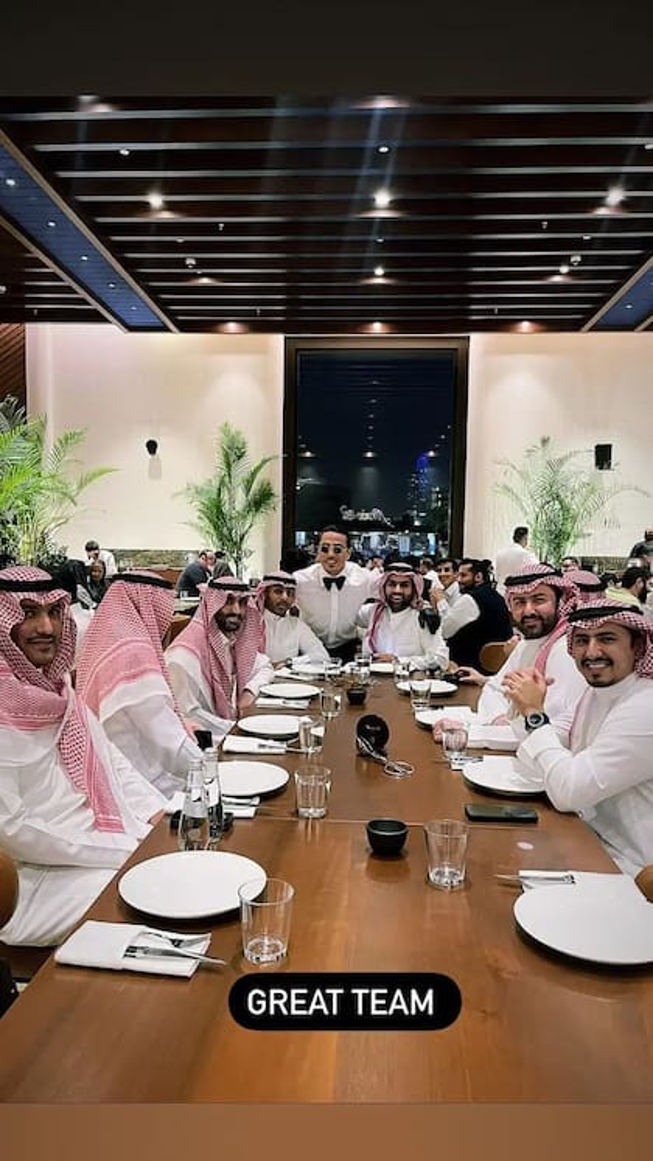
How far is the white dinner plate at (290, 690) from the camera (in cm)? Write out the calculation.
Endpoints: (261, 688), (319, 692)
Physical size ≈ 23.9 cm
Apparent size = √((319 − 261)² + (692 − 688)²) = 58 px
Focal length ≈ 820 px
Depth = focal length × physical size / apparent size = 820 × 23.9 / 58 = 337.9 cm
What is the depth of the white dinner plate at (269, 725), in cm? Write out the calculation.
Endpoints: (238, 723), (298, 728)
Physical size ≈ 20.2 cm
Apparent size = √((298 − 238)² + (728 − 723)²) = 60 px
Depth = focal length × physical size / apparent size = 820 × 20.2 / 60 = 276.1 cm
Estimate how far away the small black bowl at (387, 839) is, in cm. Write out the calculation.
Endpoints: (366, 837), (407, 837)
Physical size ≈ 8.3 cm
Apparent size = 407 − 366 = 41 px
Depth = focal length × physical size / apparent size = 820 × 8.3 / 41 = 166.0 cm
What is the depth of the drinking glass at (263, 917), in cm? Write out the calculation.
Endpoints: (266, 878), (266, 966)
Physical size ≈ 13.4 cm
Apparent size = 966 − 878 = 88 px
Depth = focal length × physical size / apparent size = 820 × 13.4 / 88 = 124.9 cm
